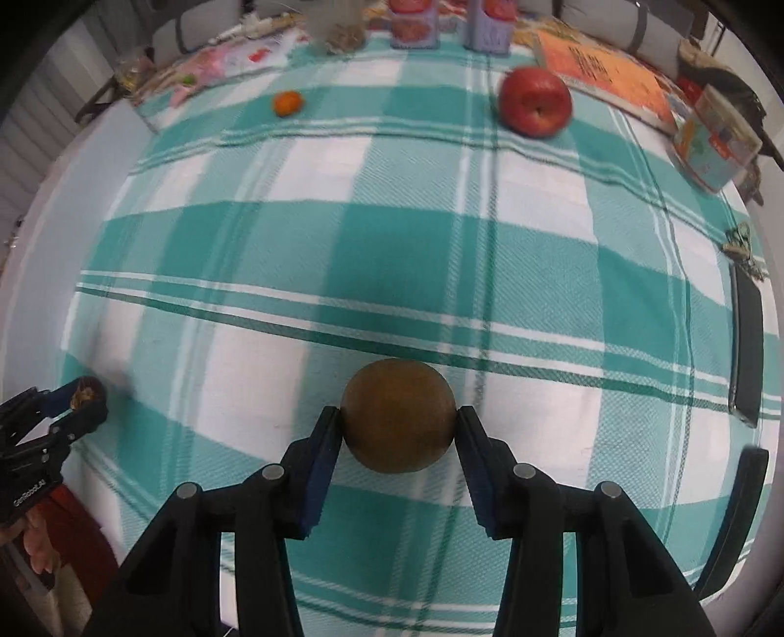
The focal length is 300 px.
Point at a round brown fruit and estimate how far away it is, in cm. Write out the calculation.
Pixel: (396, 405)
Endpoints: (342, 416), (455, 416)
Apparent span = 455 - 342 = 113 px
Physical span: about 4.5 cm
Depth = focal length * physical span / apparent span = 300 * 4.5 / 113 = 11.9 cm
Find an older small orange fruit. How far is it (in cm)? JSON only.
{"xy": [287, 102], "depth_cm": 21.7}
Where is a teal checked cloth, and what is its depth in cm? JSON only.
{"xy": [265, 255], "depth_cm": 19.0}
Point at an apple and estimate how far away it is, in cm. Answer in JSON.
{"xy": [534, 100], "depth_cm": 16.2}
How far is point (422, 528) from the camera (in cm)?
14.3
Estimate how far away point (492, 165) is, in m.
0.196
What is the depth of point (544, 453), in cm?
14.7
